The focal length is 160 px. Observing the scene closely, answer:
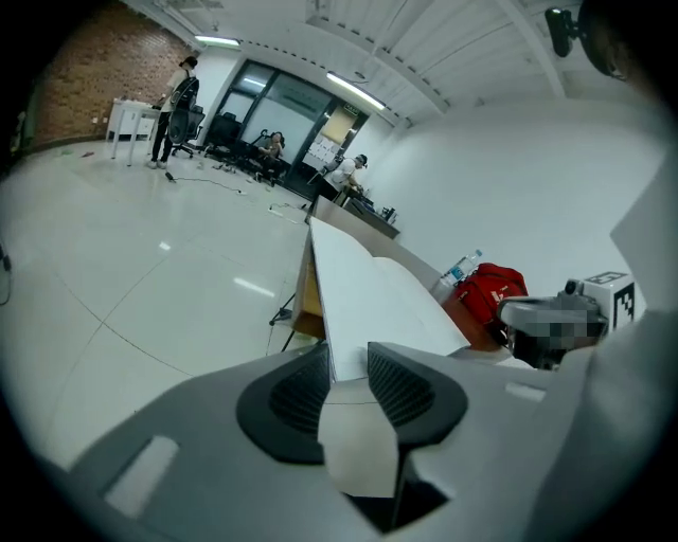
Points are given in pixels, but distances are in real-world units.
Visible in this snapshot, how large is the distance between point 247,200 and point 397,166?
7.733ft

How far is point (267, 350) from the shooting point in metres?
0.75

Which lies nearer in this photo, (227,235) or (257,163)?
(227,235)

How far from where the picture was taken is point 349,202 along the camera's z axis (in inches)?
88.09

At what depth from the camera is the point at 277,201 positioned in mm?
2443

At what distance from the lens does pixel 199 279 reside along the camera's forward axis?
0.78 m

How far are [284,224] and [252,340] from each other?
155.4 cm

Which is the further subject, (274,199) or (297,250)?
(274,199)

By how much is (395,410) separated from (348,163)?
2958 mm

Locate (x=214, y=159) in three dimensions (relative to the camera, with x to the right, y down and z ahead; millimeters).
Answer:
(-2713, -2354, 2442)

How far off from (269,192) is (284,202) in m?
0.42

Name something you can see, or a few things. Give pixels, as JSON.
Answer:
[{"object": "notebook", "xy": [371, 292]}]

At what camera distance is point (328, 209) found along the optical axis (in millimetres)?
491

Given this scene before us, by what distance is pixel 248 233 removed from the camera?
1.40 m

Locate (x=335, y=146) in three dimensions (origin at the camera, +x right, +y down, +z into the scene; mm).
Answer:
(-165, -2827, 3124)

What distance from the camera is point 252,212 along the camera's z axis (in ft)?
5.74

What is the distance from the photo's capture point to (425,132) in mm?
1907
